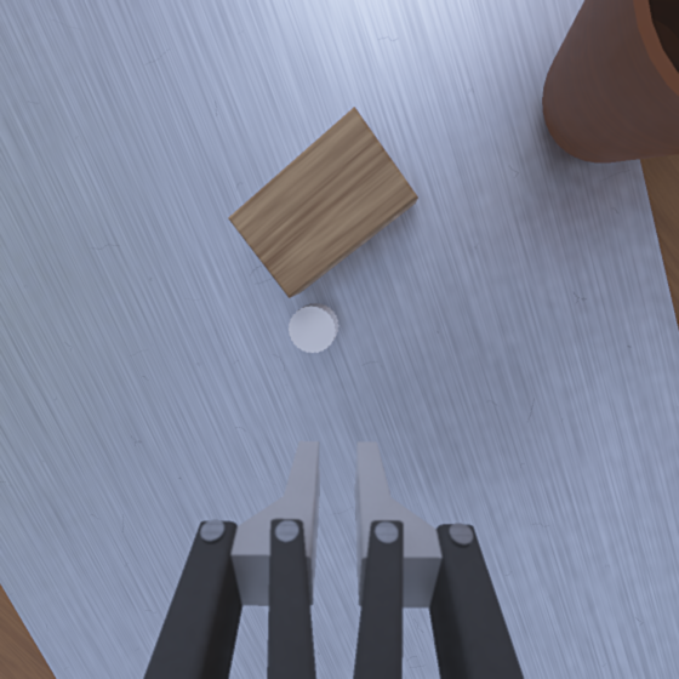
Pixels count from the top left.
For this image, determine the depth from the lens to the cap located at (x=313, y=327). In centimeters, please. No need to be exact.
20 centimeters.
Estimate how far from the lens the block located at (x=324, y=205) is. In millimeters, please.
172 millimeters.
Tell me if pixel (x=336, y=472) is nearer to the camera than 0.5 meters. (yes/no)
Yes.
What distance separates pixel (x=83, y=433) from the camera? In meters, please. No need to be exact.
0.24 meters.
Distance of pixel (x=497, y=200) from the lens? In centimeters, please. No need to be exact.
19 centimeters.
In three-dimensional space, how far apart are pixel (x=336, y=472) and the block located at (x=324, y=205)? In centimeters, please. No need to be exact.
15 centimeters.
